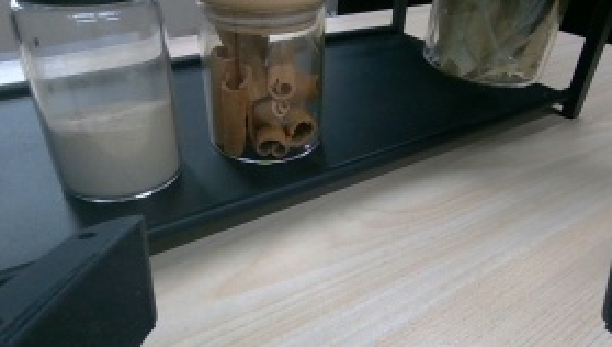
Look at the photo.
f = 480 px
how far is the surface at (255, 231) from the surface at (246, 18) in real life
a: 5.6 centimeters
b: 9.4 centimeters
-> b
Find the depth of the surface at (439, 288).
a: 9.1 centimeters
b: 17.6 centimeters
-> b
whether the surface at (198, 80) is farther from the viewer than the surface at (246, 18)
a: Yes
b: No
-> a
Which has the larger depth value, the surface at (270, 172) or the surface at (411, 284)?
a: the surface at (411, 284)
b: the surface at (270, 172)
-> b
